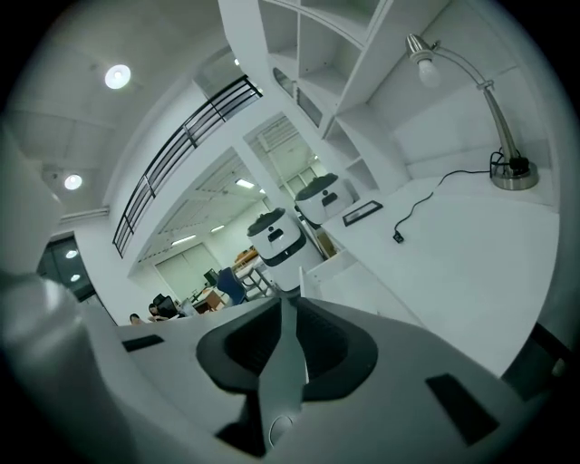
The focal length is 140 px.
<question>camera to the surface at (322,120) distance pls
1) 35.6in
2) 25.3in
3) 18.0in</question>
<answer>2</answer>
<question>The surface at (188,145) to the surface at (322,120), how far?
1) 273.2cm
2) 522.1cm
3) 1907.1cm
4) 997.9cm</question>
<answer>1</answer>
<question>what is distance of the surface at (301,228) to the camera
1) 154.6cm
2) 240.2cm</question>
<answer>1</answer>
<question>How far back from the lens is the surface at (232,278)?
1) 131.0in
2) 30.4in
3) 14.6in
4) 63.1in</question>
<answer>4</answer>
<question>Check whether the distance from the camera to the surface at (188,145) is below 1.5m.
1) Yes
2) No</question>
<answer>2</answer>
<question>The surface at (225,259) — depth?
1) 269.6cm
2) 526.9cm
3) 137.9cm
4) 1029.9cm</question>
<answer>2</answer>
